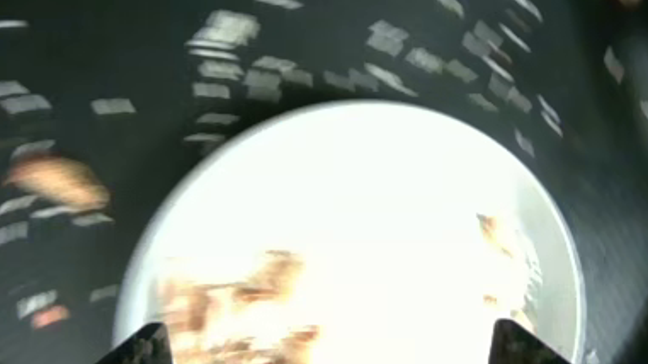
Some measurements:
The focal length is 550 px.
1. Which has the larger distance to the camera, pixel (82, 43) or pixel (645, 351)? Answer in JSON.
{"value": "pixel (645, 351)"}
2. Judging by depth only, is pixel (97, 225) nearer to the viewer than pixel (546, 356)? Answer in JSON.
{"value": false}
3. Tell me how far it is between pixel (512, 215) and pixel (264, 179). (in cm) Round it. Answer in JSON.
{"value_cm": 11}
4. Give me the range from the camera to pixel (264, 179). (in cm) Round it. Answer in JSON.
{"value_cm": 22}
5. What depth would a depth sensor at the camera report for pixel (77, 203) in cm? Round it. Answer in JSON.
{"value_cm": 21}
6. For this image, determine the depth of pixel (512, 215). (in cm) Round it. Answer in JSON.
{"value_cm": 24}
